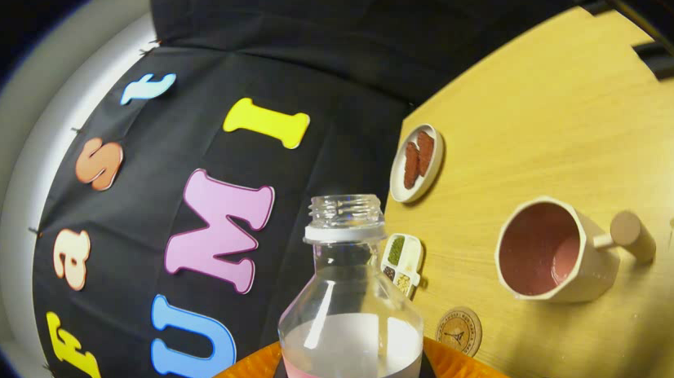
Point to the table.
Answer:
[587, 130]

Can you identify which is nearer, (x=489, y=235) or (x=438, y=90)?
(x=489, y=235)

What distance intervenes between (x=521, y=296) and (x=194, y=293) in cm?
76.4

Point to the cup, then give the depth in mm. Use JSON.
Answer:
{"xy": [550, 251], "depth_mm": 197}

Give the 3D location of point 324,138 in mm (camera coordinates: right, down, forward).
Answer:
(-45, -199, 906)

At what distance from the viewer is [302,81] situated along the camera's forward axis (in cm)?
99.6

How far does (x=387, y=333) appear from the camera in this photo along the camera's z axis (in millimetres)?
82

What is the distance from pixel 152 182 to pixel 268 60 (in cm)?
72.9

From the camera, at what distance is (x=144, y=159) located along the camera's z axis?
746 mm

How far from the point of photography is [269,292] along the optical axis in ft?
2.210

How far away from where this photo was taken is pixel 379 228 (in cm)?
9.9

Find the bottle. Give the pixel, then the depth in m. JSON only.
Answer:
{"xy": [351, 350], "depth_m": 0.078}

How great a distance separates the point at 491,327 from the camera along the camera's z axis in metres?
0.244

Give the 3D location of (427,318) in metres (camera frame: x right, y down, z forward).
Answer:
(0.150, 0.242, 0.374)

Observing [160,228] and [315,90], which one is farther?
[315,90]

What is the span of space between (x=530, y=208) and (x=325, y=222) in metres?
0.185

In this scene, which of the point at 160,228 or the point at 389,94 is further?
the point at 389,94

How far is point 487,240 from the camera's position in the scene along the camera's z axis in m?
0.335

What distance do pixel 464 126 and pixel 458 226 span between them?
0.275 meters

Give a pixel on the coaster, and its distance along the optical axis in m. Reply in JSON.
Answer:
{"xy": [458, 330], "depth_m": 0.289}

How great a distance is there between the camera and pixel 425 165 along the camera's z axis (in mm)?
594
